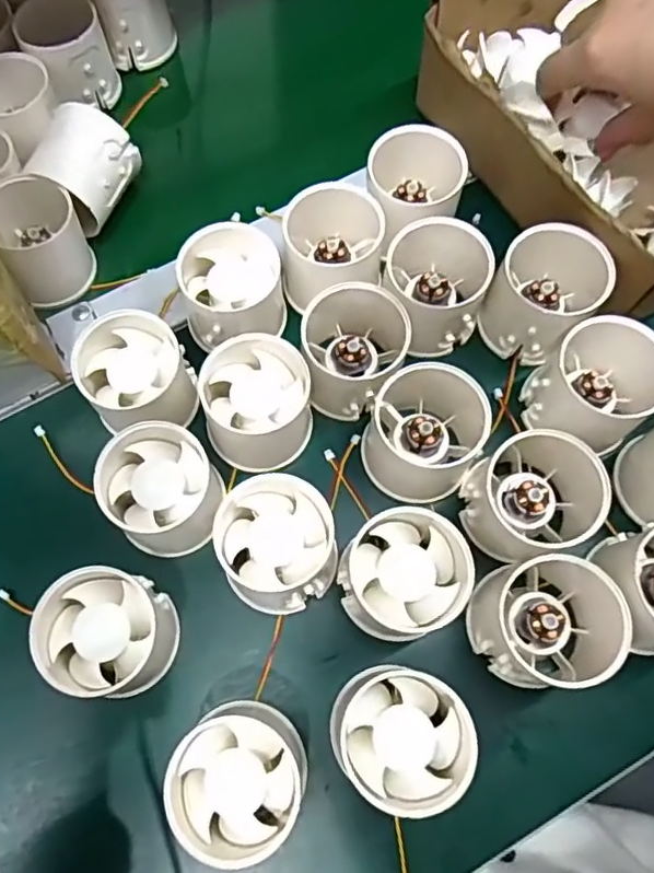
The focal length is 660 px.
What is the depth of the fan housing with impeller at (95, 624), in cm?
29.4
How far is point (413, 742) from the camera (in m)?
0.254
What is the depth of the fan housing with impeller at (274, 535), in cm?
30.9
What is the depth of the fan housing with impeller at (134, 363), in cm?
33.5
